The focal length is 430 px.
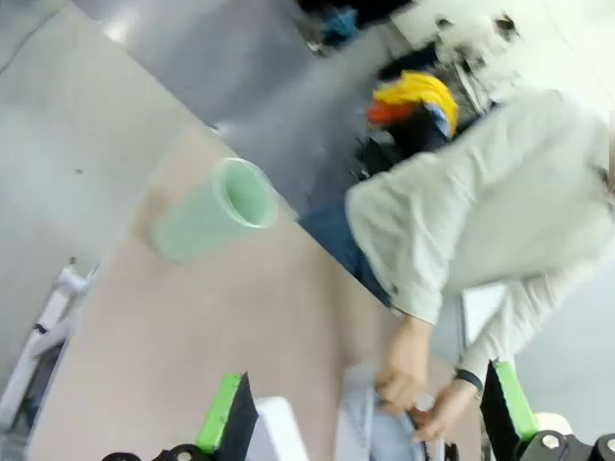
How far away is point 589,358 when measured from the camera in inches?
115.41

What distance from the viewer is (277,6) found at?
10.272ft

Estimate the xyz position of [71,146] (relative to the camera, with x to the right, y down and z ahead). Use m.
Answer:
(-0.875, -0.315, 1.412)

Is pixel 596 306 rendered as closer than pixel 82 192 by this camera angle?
No

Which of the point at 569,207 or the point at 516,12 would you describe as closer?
the point at 569,207

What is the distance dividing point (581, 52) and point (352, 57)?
2.873 metres

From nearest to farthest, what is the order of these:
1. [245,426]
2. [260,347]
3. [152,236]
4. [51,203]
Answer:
[245,426] < [152,236] < [260,347] < [51,203]

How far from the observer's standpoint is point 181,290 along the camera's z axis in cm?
56.9

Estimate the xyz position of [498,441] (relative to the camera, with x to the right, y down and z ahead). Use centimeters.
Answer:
(5.5, 6.2, 10.7)

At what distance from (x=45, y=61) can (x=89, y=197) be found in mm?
620

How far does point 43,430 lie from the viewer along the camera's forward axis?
0.353 m

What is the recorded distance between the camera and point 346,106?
336.0 centimetres

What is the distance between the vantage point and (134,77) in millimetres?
1756

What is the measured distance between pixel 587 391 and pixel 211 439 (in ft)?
13.153

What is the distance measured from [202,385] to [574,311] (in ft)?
10.098

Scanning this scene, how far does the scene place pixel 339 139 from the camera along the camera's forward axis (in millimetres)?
3059

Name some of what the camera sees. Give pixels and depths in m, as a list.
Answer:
- cup (212,212): 0.476 m

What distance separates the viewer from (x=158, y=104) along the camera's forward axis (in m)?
1.816
